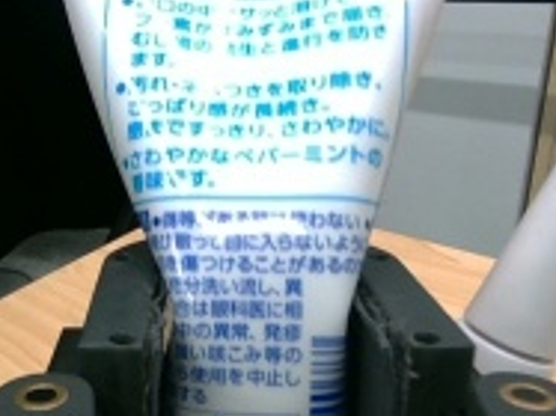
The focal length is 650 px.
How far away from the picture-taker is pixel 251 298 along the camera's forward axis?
8.3 centimetres

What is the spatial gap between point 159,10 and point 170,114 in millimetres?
15

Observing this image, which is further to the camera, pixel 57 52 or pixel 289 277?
pixel 57 52

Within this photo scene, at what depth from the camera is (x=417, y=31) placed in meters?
0.09

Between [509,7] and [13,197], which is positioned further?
[13,197]

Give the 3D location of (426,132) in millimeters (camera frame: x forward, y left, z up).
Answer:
(1378, -294, 151)

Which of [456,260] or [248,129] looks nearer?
[248,129]

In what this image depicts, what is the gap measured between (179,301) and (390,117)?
0.04 meters

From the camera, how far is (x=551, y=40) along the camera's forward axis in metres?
1.21

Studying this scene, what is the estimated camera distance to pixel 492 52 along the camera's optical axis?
1271 mm

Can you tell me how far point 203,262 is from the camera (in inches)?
3.29

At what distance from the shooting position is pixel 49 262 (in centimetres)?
147.4

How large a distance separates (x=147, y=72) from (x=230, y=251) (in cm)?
2.7

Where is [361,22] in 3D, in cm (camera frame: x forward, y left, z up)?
(8.8, -1.0, 2.4)

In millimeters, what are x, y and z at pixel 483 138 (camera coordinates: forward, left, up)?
(1326, -389, 132)

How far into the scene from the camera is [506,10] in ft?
4.05

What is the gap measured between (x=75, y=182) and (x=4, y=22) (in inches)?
16.26

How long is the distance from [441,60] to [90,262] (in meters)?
1.04

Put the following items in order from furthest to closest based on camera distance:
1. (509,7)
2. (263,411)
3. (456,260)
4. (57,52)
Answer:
(57,52)
(509,7)
(456,260)
(263,411)

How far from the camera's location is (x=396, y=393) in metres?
0.08

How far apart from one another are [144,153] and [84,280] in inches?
13.86

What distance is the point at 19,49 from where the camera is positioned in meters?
1.32

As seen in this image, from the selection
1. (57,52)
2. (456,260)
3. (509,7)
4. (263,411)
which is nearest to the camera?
(263,411)
